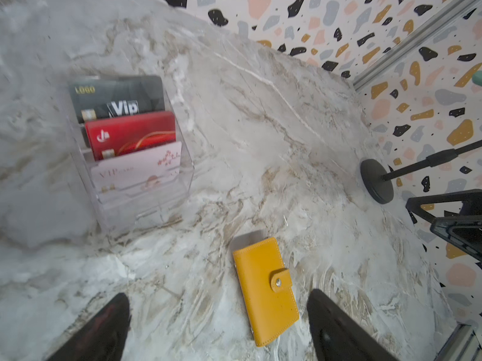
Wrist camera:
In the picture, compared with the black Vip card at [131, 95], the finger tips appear lower.
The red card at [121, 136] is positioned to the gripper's left.
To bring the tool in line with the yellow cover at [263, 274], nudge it right.
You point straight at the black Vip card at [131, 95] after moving 0.085 meters to the left and 0.072 meters up.
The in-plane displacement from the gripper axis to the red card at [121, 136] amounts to 0.091 meters to the left and 0.040 meters up.
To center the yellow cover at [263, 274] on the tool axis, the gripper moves 0.060 meters to the right and 0.121 meters down.
